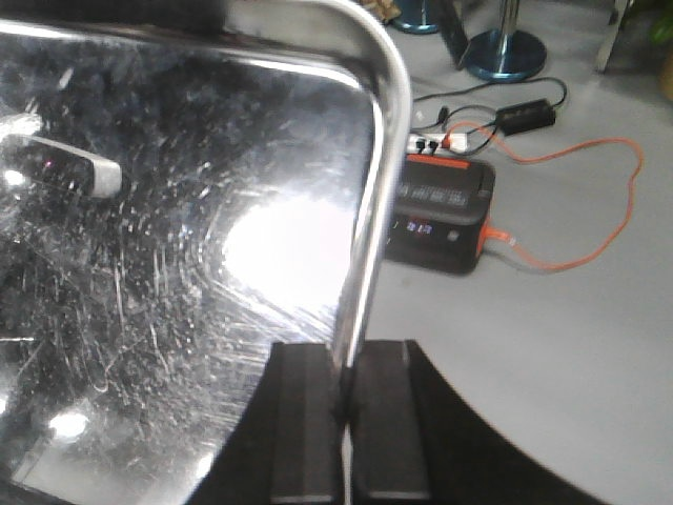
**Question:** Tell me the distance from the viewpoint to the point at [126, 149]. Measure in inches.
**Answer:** roughly 9.2 inches

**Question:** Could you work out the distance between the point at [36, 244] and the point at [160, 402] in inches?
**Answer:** roughly 3.9 inches

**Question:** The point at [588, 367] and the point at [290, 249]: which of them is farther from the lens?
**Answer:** the point at [588, 367]

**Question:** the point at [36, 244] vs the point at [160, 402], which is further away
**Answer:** the point at [36, 244]

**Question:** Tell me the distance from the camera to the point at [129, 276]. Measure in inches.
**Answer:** roughly 8.4 inches

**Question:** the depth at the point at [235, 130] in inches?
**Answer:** roughly 8.8 inches

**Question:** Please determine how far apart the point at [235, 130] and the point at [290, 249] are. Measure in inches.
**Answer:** roughly 2.4 inches

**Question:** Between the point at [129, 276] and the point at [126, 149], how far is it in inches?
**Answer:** roughly 2.3 inches

